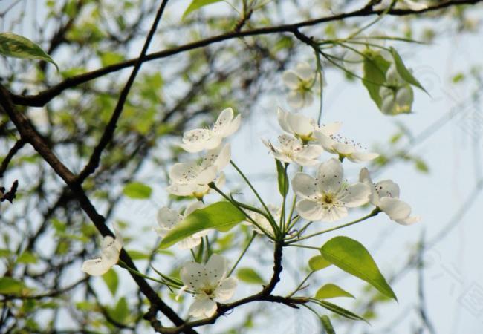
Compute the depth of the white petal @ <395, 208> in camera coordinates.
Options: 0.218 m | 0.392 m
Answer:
0.392 m
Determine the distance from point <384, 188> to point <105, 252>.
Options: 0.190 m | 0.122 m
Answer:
0.122 m
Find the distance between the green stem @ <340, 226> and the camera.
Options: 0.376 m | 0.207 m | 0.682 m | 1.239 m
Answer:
0.376 m
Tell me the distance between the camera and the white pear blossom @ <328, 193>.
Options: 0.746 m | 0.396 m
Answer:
0.396 m
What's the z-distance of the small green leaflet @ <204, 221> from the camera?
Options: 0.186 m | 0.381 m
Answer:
0.381 m
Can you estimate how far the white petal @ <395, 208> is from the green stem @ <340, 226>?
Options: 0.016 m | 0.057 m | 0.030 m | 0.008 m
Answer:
0.030 m
